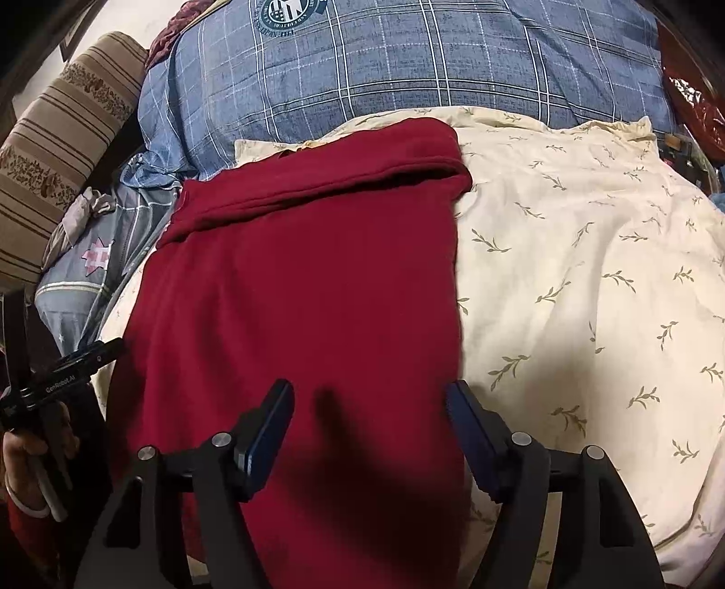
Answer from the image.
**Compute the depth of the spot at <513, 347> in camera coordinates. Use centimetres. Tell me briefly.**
Approximately 12.6 centimeters.

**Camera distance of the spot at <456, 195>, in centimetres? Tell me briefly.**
18.5 centimeters from the camera.

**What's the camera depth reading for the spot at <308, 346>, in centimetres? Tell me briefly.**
Depth: 15.2 centimeters.

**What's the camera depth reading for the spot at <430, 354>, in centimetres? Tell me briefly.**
Estimated at 13.2 centimeters.

